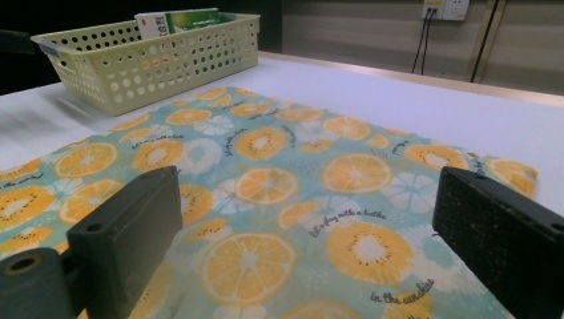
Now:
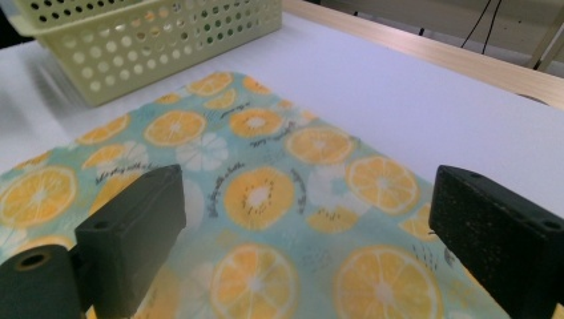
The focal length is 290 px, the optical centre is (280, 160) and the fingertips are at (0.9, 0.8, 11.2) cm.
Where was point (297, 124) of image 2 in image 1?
[281, 108]
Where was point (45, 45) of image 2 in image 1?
[88, 62]
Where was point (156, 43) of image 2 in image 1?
[166, 68]
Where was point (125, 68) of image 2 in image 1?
[142, 85]
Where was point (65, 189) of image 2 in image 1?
[108, 154]
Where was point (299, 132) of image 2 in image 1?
[283, 111]
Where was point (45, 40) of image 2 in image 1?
[89, 58]
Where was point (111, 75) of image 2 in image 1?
[131, 90]
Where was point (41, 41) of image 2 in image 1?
[85, 59]
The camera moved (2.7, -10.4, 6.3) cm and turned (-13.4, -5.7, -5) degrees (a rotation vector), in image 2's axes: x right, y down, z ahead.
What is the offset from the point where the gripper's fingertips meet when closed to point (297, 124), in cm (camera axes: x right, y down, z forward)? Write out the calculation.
In image 1: (281, 108)
Lens distortion: small
Corrected for the turn = (281, 108) rotated by (13.4, 5.7, 5) degrees = (319, 35)
Parallax in y = 35 - 124 = -89 px
Pixels from centre = 35 - 160 = -125 px
Depth = (focal length · move down - pixels from centre · move ahead) / parallax = (290 · (-10.4) - (-125) · 6.3) / (-89) = (-3016 - (-787.5)) / (-89) = -2228.5 / (-89) = 25.0 cm
Right of the camera = (x - centre x) · depth / focal length = (297 - 280) · 25.0 / 290 = 1.5 cm
Down from the camera = (y - centre y) · depth / focal length = (124 - 160) · 25.0 / 290 = -3.1 cm
From the fingertips = (right, down, depth) - fingertips = (1.5, -3.1, 25.0) - (0.9, 0.8, 11.2) = (0.6, -3.9, 13.8) cm
Would closing now pinch that exact spot? no
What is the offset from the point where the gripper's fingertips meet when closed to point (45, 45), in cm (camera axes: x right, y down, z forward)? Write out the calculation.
In image 1: (88, 62)
Lens distortion: small
Corrected for the turn = (88, 62) rotated by (13.4, 5.7, 5) degrees = (120, -30)
Parallax in x = 120 - 45 = 75 px
Pixels from centre = 120 - 280 = -160 px
Depth = (focal length · move right - pixels from centre · move ahead) / parallax = (290 · 2.7 - (-160) · 6.3) / 75 = (783 - (-1008)) / 75 = 1791 / 75 = 23.9 cm
Right of the camera ≈ -19.6 cm
Down from the camera ≈ -9.6 cm
From the fingertips = (right, down, depth) - fingertips = (-19.6, -9.6, 23.9) - (0.9, 0.8, 11.2) = (-20.5, -10.4, 12.7) cm
Would closing now pinch that exact spot? no
